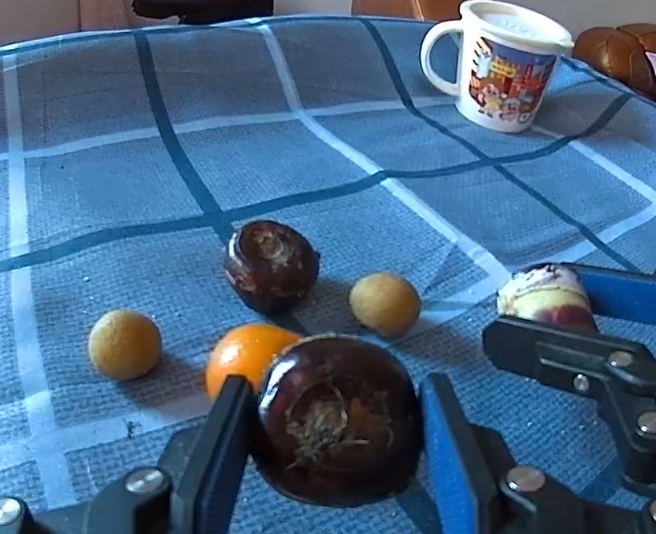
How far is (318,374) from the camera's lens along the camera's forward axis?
0.109 m

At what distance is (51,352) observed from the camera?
0.555 ft

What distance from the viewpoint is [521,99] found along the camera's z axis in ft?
1.226

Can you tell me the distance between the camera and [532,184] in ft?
1.083

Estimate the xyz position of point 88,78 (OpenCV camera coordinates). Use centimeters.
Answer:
(-17.2, -13.4, 30.3)

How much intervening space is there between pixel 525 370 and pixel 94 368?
153 mm

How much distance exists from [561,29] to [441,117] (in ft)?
0.450

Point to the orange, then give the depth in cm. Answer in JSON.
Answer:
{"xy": [247, 355], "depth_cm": 14.7}

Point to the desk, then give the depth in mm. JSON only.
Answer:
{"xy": [70, 163], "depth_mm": 270}

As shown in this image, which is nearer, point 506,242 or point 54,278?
point 54,278

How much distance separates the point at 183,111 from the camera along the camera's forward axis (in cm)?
32.6

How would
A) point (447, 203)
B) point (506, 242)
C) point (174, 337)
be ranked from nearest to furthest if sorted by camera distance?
point (174, 337), point (506, 242), point (447, 203)

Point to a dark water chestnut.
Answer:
[338,431]

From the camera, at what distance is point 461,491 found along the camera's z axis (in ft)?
0.254

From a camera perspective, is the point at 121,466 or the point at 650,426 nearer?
the point at 650,426

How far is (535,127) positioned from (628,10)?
2595 millimetres

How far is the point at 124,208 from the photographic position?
0.244m

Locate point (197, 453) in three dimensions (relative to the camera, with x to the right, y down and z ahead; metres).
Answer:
(-0.025, 0.036, 0.087)

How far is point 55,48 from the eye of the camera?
0.297 m

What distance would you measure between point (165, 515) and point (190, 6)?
2010mm
